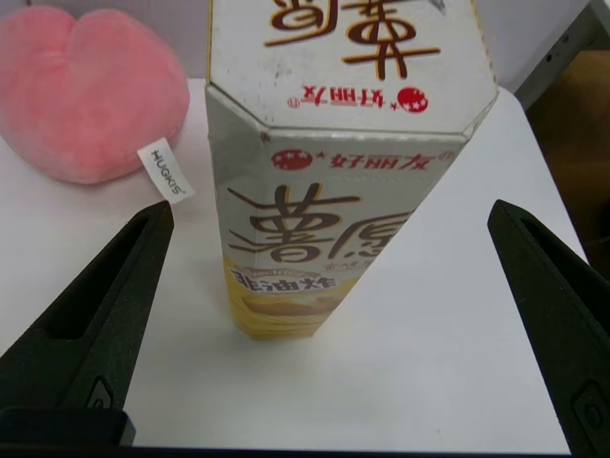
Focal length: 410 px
(1) What's the camera's distance to the carton seen at (x=328, y=145)? Measure in meters. Digits only.
Solution: 0.077
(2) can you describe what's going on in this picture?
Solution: a tall snack box with chinese writing stands on a white surface between two dark gripper fingers. a pink plush thing with a white tag sits behind it on the left.
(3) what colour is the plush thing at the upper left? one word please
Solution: pink
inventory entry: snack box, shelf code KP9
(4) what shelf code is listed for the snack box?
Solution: the shelf code listed is KP9.
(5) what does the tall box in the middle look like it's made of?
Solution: it looks like it's made of printed cardboard.
